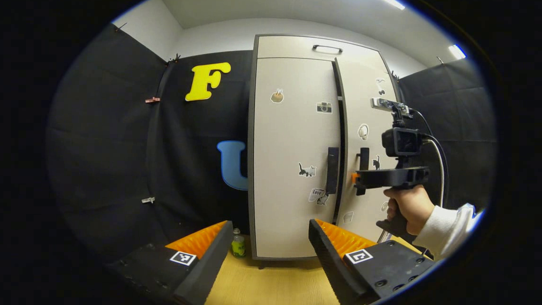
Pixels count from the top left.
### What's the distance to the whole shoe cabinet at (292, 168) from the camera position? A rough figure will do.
17 inches

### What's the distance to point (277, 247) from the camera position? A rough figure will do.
18 inches

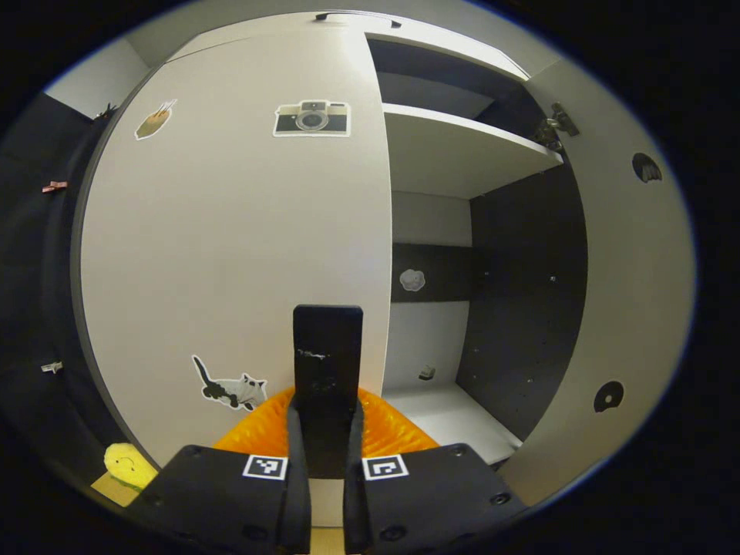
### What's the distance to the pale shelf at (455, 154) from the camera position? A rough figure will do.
10 inches

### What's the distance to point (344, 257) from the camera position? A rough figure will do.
6 inches

